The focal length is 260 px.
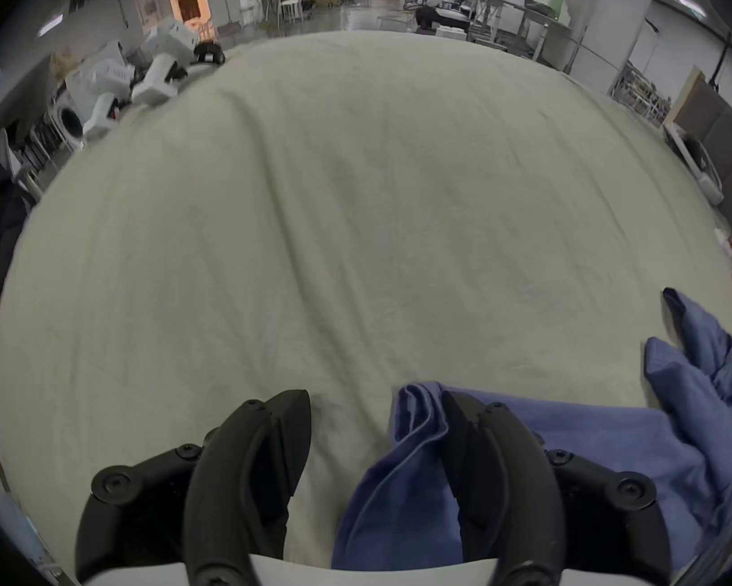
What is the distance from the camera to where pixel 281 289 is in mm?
121

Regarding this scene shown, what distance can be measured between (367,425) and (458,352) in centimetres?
5.1

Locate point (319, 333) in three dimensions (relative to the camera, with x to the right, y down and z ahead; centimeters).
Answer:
(-2.1, 1.8, 11.3)

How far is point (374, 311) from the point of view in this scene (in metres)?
0.117

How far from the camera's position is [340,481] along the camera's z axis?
0.088 meters

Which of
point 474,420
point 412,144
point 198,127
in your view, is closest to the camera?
point 474,420

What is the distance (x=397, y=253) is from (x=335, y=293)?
0.038 m

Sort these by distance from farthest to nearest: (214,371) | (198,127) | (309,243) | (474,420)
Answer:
(198,127) → (309,243) → (214,371) → (474,420)

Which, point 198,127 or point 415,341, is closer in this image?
point 415,341

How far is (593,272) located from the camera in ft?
0.407

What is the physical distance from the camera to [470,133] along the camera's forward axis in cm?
17.7

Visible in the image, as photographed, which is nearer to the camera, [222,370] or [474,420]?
[474,420]

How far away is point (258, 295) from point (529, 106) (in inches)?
14.25

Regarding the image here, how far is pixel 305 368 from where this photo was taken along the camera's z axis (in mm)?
106

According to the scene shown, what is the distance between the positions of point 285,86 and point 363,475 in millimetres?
355

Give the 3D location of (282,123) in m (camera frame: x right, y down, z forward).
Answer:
(-0.075, -0.147, 0.183)

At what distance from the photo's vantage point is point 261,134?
177 millimetres

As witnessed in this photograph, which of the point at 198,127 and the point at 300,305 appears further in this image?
the point at 198,127

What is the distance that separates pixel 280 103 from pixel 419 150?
0.157 metres

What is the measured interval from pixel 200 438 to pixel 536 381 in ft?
0.535

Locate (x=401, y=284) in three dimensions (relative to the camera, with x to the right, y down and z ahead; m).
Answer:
(0.017, -0.004, 0.122)

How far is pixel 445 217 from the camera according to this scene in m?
0.138

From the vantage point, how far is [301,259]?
0.127 meters
